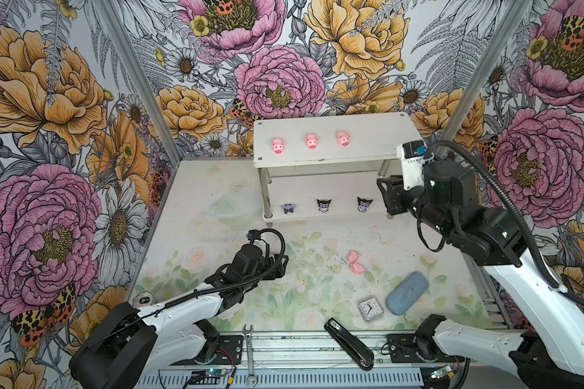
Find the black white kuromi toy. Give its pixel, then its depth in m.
(323, 205), 0.939 m
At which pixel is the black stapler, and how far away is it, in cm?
(355, 349), 70.6 cm
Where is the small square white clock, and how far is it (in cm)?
(371, 309), 80.5 cm
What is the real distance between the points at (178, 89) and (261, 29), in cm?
37.8
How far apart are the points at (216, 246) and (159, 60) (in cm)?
66.6
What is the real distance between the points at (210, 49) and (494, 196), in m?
1.077
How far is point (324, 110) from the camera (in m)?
1.075
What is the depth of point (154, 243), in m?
0.951
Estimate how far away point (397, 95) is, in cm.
103.9
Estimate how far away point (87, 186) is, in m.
0.725
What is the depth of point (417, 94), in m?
1.037
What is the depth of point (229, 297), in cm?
62.7
